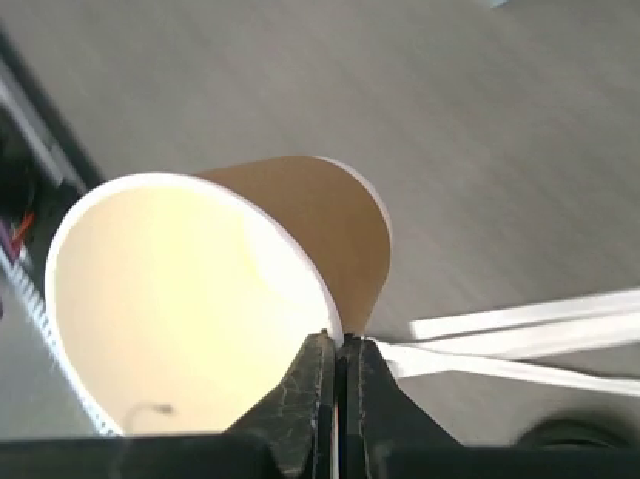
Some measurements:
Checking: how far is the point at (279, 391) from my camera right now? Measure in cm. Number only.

10.3

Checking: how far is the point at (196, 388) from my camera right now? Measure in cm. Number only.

19.2

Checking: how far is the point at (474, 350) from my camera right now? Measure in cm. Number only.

39.5

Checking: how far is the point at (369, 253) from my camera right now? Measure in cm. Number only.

16.5

